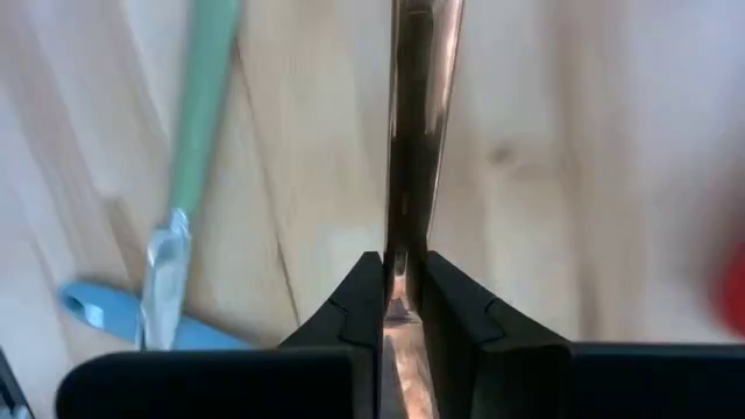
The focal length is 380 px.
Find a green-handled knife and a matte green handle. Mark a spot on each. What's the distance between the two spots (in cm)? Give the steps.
Green-handled knife: at (164, 257), depth ≈ 17.6 cm
Matte green handle: at (184, 184), depth ≈ 16.4 cm
Gap across the image ≈ 3.7 cm
Depth gap = 17.6 − 16.4 = 1.2 cm
Straight-line distance = √(gap across the image² + depth gap²) = √(3.7² + 1.2²) = 3.9 cm
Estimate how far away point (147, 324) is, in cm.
18.1
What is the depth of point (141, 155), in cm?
17.1
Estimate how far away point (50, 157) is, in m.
0.177
